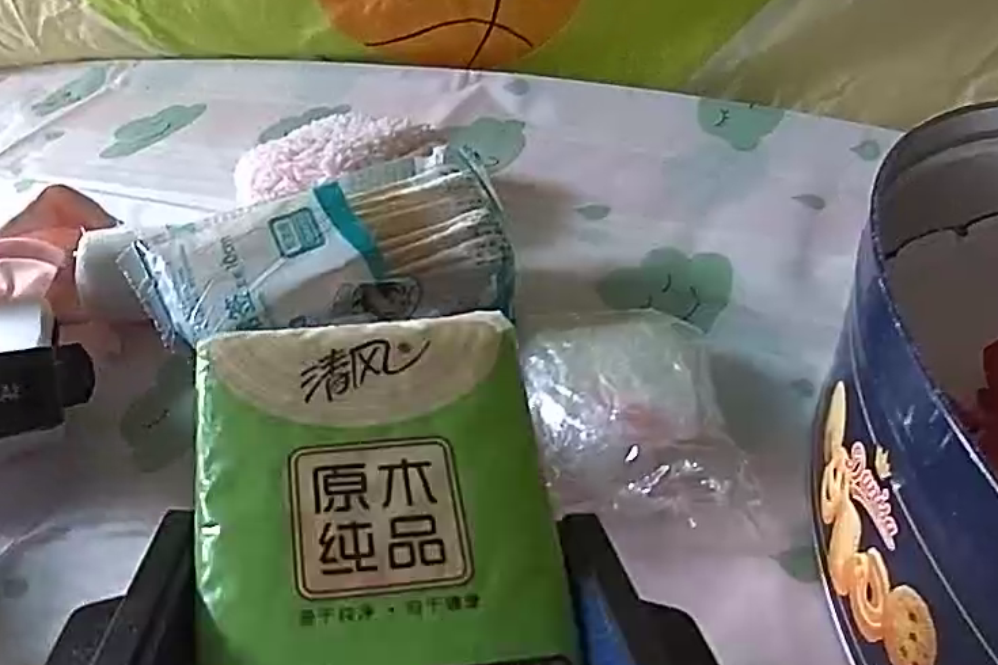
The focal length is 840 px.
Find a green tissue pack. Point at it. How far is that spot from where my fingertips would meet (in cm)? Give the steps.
Where the fingertips would meet: at (383, 547), depth ≈ 12.9 cm
Green tissue pack: at (384, 629), depth ≈ 9.4 cm
Ahead = object depth - fingertip depth = 9.4 - 12.9 = -3.5 cm
Right of the fingertips ≈ 0.0 cm
Down from the fingertips ≈ 0.0 cm
Distance = sqrt(ahead^2 + right^2 + down^2) = sqrt((-3.5)^2 + 0.0^2 + 0.0^2) = 3.5 cm
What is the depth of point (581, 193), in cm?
32.8
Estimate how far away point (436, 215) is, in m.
0.25
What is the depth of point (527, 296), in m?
0.28
